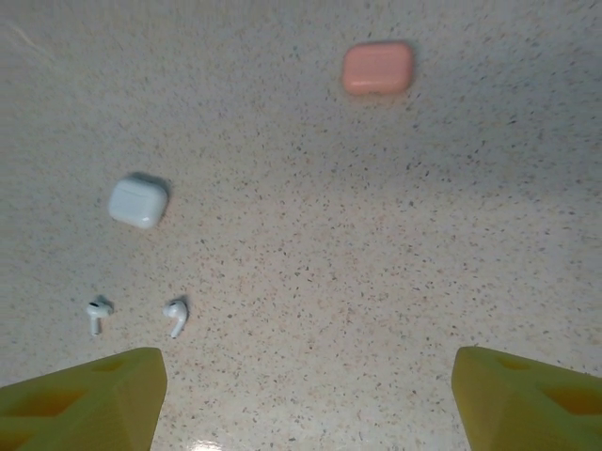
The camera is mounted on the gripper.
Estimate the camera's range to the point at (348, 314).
29.5 cm or so.
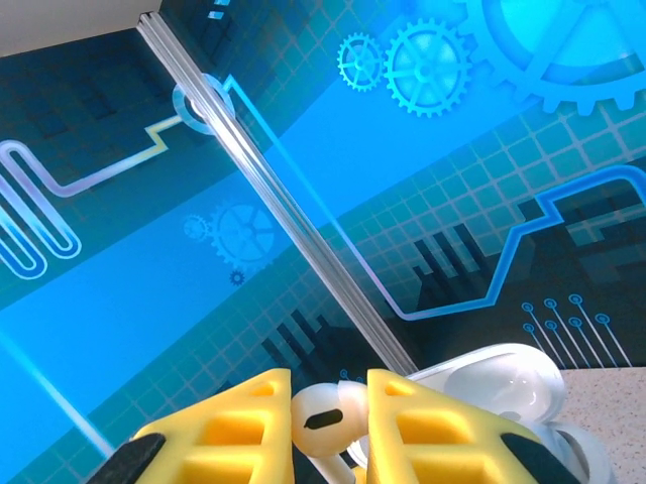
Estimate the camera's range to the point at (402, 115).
58.9 cm or so.
